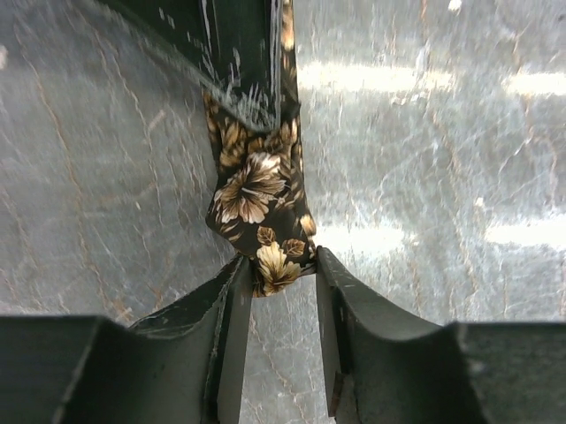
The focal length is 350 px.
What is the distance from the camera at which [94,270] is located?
16.5 centimetres

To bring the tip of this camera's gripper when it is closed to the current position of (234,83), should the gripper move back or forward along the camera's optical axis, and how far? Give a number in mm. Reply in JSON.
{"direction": "back", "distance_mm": 19}

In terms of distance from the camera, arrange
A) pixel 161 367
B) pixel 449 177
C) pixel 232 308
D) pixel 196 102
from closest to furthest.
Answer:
pixel 161 367 < pixel 232 308 < pixel 196 102 < pixel 449 177

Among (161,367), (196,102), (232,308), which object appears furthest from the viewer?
(196,102)

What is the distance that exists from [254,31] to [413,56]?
8.6 cm

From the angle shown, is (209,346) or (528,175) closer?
(209,346)

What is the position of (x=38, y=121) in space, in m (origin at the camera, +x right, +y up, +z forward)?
(-0.109, 0.040, 0.150)

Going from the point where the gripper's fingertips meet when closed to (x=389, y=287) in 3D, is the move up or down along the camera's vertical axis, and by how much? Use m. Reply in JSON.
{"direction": "down", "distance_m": 0.022}

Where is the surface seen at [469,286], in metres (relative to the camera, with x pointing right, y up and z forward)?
(0.102, -0.041, 0.194)

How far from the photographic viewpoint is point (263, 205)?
0.132 m

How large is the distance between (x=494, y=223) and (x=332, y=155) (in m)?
0.100

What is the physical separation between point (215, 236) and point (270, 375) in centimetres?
8.4

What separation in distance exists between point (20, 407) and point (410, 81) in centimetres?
18.0

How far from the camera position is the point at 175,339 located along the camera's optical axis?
4.8 centimetres

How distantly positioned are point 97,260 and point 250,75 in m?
0.112

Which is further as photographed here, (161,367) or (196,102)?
(196,102)

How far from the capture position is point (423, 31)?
0.164m

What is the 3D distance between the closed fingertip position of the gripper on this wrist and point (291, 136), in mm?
53

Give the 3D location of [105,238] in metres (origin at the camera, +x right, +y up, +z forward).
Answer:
(-0.086, -0.012, 0.163)

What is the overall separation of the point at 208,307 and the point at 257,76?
0.290 feet

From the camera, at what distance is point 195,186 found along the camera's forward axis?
16.4 cm

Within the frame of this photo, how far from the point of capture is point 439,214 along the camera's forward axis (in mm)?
183

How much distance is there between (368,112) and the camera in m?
0.168

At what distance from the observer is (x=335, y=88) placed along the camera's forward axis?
0.164 meters

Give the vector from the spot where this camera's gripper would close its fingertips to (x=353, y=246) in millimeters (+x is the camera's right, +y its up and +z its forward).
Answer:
(35, 2, 31)

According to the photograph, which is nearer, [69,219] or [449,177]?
[69,219]

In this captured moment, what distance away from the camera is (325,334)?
11.0 centimetres
